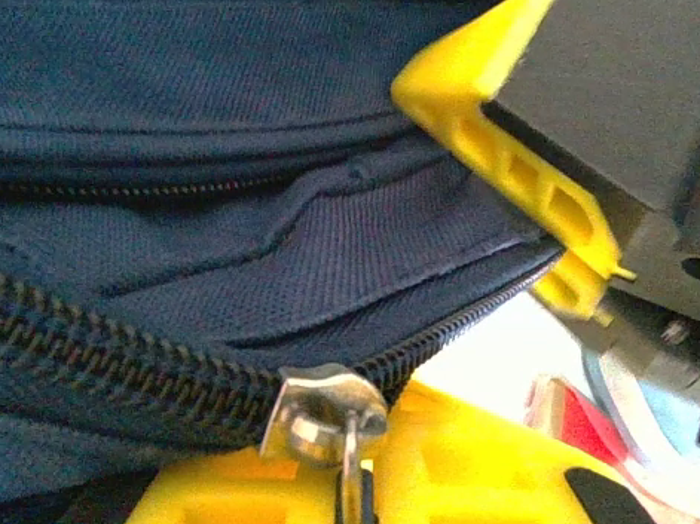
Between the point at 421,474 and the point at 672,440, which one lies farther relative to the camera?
the point at 672,440

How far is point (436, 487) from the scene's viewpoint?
0.206 ft

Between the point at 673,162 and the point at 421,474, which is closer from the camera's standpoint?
the point at 421,474

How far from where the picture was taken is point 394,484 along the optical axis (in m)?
0.062

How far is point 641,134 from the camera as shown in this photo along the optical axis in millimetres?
88

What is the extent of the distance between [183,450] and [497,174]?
2.94 inches

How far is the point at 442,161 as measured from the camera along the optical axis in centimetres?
12.6

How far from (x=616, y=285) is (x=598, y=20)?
47mm

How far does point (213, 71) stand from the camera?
0.334ft

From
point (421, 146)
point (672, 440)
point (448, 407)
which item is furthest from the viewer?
point (672, 440)

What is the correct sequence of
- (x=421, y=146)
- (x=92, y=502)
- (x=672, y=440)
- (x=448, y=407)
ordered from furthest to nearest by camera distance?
(x=672, y=440) > (x=421, y=146) > (x=448, y=407) > (x=92, y=502)

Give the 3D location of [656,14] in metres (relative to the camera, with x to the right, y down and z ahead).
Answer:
(0.054, -0.044, 0.099)

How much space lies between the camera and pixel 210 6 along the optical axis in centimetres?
10.2

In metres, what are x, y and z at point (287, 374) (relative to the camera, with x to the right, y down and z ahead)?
(-0.007, 0.012, 0.066)

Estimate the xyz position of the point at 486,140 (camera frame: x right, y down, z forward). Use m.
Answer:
(0.026, -0.023, 0.107)

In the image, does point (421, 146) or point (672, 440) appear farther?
point (672, 440)

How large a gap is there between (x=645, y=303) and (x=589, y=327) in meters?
0.014

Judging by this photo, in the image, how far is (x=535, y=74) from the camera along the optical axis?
0.097m

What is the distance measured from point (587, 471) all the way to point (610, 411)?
0.237m

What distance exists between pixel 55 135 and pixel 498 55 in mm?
74

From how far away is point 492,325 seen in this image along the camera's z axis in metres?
0.254

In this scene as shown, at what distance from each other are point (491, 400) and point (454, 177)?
0.151 m

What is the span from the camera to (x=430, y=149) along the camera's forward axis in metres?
0.127
